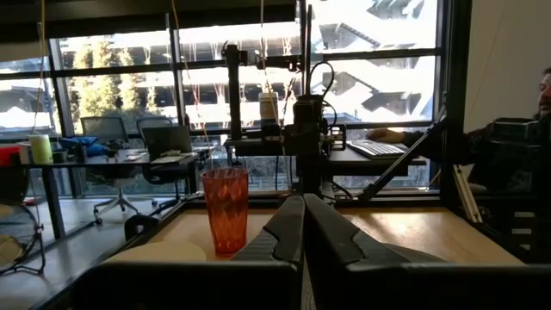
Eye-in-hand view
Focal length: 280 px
**Question:** What's the lateral misalignment of the red faceted cup at pixel [225, 181] relative to the jaws, in inches? Format: JSON Positive means left.
**Answer:** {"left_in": 4.2}

**Question:** Determine if the end effector, advanced 7 inches along its pointing direction, would still be short of the red faceted cup at pixel [225, 181]. Format: JSON
**Answer:** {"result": true}

